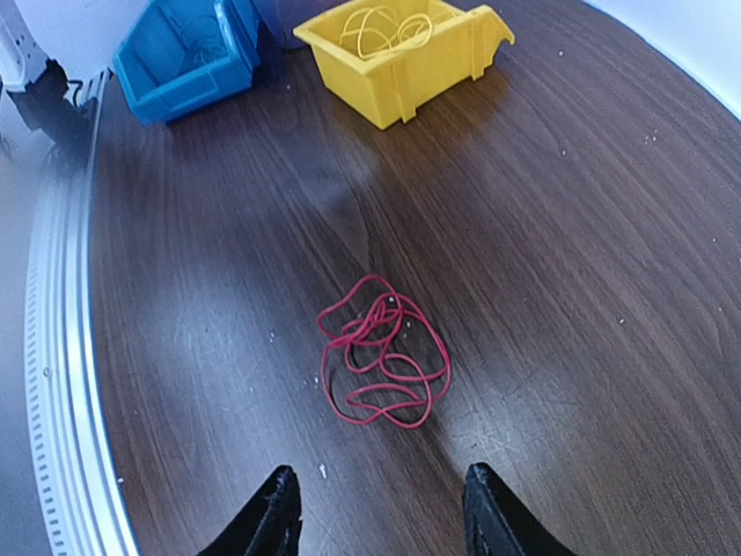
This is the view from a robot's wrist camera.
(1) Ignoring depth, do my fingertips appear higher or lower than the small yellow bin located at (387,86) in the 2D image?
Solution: lower
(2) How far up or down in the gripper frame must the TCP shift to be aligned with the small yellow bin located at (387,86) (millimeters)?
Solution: 110 millimeters up
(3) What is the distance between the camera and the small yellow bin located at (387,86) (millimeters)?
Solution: 294 millimeters
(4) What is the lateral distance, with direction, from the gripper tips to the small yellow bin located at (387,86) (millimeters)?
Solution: 6 millimeters right
